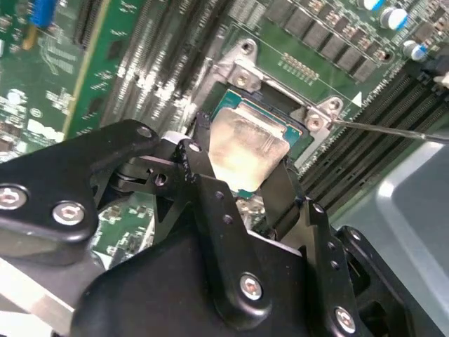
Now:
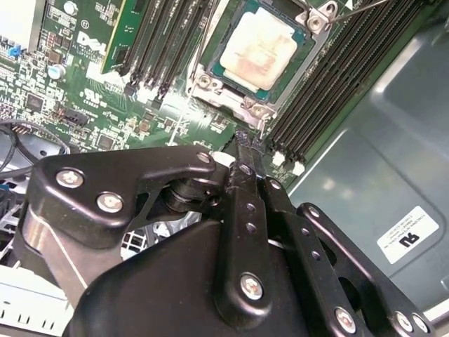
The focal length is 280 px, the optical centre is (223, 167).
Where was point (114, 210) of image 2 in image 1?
on the gripper
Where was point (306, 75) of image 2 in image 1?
[302, 170]
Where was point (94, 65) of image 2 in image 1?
hidden
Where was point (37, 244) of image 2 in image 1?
out of view
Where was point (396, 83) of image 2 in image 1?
[409, 191]
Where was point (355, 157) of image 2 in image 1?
hidden
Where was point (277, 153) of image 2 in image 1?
hidden
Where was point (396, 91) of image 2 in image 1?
[409, 203]
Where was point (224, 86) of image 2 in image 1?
hidden
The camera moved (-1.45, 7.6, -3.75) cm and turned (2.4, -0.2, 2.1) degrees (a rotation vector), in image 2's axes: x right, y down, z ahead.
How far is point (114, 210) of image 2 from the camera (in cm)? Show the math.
Match in image 1: it moves with the camera, so can't triangulate
Depth ≈ 6.8 cm
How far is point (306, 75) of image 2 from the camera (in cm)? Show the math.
Match in image 1: (302, 170)
Lens distortion: small
Without the rotation = (302, 170) rotated by (-2.4, 0.2, -2.1) degrees = (303, 179)
Shift in y = 179 - 75 = 104 px
Pixels from centre = 179 - 167 = 12 px
Depth = (focal length · move down - pixels from centre · move ahead) / shift = (280 · 7.6 - 12 · (-3.75)) / 104 = (2128 - (-45)) / 104 = 2173 / 104 = 20.9 cm
